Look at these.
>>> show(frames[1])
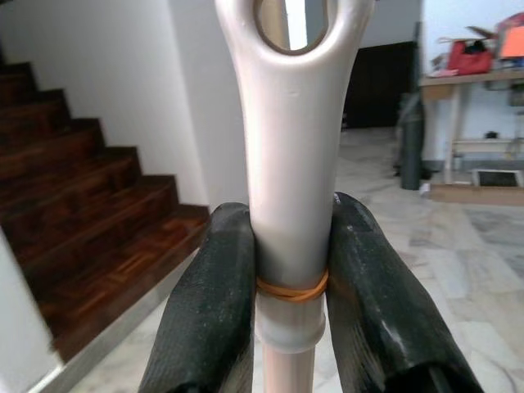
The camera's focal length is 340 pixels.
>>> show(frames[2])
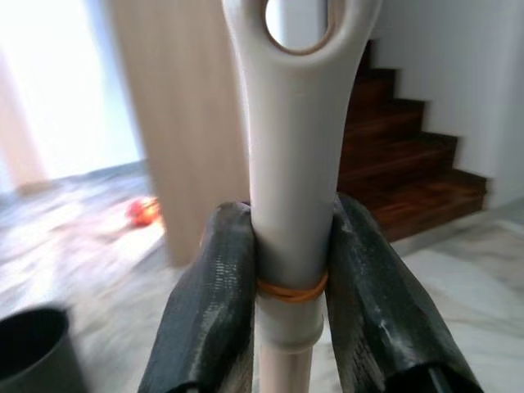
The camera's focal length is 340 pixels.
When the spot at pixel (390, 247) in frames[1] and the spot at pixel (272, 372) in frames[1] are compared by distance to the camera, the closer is the spot at pixel (390, 247) in frames[1].
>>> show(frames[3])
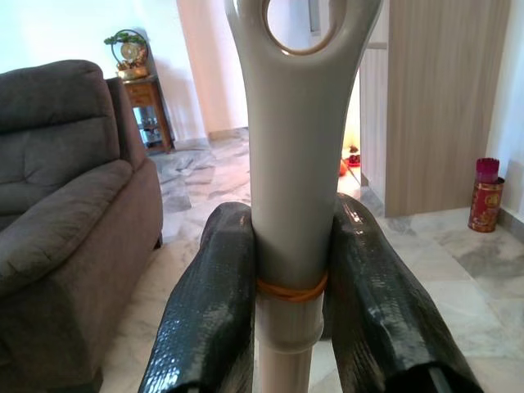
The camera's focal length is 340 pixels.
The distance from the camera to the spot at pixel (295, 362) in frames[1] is 0.11m.
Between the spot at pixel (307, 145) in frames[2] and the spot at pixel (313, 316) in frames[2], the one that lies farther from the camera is the spot at pixel (313, 316) in frames[2].
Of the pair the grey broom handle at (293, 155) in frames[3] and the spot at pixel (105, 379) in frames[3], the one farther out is the spot at pixel (105, 379) in frames[3].
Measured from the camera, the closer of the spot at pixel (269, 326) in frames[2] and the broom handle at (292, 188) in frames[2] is the broom handle at (292, 188) in frames[2].
